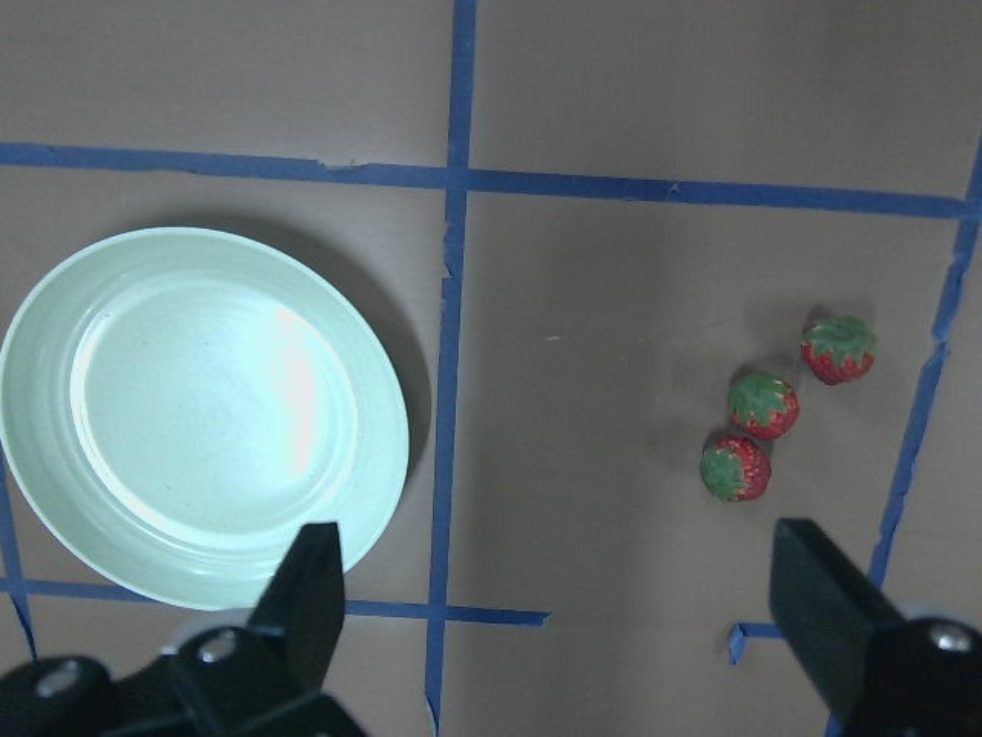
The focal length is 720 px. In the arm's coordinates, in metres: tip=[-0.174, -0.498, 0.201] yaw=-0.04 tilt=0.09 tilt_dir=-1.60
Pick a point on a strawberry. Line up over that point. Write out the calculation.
Strawberry: pixel (837, 344)
Spot straight below the gripper: (534, 327)
Gap right in the image ≈ 0.136 m
Gap up in the image ≈ -0.004 m
Image right, in the arm's axes = (cos(yaw), sin(yaw)) = (cos(-0.04), sin(-0.04)) = (0.999, -0.040)
Image up, in the arm's axes = (-sin(yaw), cos(yaw)) = (0.040, 0.999)
Move = gap right * image right + gap up * image up = 0.136 * (0.999, -0.040) + (-0.004) * (0.040, 0.999) = (0.136, -0.009) m
Target = tip + move = (-0.174, -0.498) + (0.136, -0.009) = (-0.038, -0.507) m
Distance to move = sqrt(0.136^2 + (-0.009)^2) = 0.136 m
Lined up before moving (within 0.02 m)? 0.136 >= 0.02, so no
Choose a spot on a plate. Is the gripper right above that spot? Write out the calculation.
Plate: pixel (203, 403)
Spot straight below the gripper: (534, 327)
Gap right in the image ≈ -0.166 m
Gap up in the image ≈ -0.035 m
Image right, in the arm's axes = (cos(yaw), sin(yaw)) = (cos(-0.04), sin(-0.04)) = (0.999, -0.040)
Image up, in the arm's axes = (-sin(yaw), cos(yaw)) = (0.040, 0.999)
Move = gap right * image right + gap up * image up = -0.166 * (0.999, -0.040) + (-0.035) * (0.040, 0.999) = (-0.167, -0.028) m
Target = tip + move = (-0.174, -0.498) + (-0.167, -0.028) = (-0.341, -0.526) m
Distance to move = sqrt((-0.167)^2 + (-0.028)^2) = 0.169 m
Lined up (within 0.02 m)? 0.169 >= 0.02, so no
